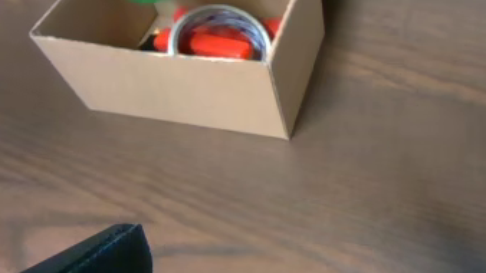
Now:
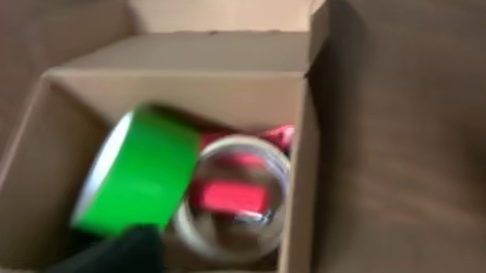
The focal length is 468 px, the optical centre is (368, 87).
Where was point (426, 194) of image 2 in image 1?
[410, 68]
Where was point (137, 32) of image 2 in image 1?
out of view
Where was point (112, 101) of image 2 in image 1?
out of view
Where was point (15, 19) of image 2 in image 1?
out of view
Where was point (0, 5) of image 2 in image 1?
out of view
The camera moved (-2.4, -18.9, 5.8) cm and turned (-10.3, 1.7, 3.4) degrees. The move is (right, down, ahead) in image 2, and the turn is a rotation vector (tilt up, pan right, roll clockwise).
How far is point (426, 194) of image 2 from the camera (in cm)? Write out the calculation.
Match in image 1: (410, 68)
Lens distortion: small
Corrected for the turn = (410, 68) rotated by (10.3, -1.7, -3.4) degrees = (393, -20)
Parallax in y = -20 - 194 = -214 px
Pixels from centre = -20 - 87 = -107 px
Depth = (focal length * move down - pixels from centre * move ahead) / parallax = (468 * (-18.9) - (-107) * 5.8) / (-214) = (-8845.2 - (-620.6)) / (-214) = -8224.6 / (-214) = 38.4 cm
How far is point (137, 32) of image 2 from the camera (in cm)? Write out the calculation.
Match in image 1: out of view, so can't triangulate
Depth by eye ≈ 45.1 cm
